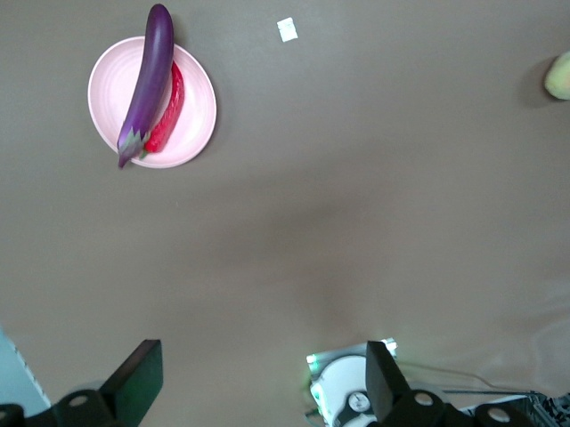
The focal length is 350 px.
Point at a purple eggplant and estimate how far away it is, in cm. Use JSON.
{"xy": [153, 75], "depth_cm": 49.8}
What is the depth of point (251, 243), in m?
0.662
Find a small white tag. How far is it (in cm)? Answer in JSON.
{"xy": [286, 26], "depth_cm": 54.3}
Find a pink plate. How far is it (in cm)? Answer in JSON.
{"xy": [116, 70], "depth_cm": 54.4}
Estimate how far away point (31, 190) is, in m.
0.607
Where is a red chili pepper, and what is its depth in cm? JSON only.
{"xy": [163, 129], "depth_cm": 55.9}
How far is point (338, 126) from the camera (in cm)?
59.9
